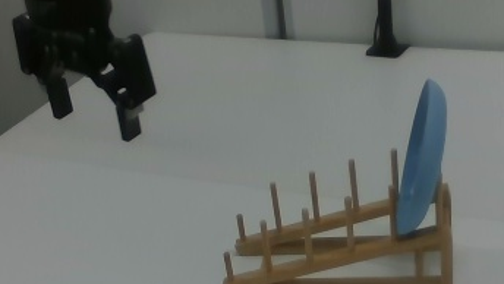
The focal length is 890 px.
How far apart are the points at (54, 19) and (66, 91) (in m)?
0.126
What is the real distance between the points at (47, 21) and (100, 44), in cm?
4.9
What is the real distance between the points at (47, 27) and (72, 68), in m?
0.060
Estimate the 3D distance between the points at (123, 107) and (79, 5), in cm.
10.3
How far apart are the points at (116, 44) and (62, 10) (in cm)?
5.3
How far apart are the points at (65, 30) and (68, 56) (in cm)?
5.1
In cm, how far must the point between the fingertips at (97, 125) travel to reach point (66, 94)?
4.8
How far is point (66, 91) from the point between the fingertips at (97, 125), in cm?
5.0
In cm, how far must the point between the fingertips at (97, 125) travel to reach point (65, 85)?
5.3
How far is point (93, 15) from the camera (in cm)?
77.4
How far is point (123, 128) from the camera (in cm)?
83.1
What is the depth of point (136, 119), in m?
0.830
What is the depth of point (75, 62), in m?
0.805
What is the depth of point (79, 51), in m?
0.798
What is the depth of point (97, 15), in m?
0.777
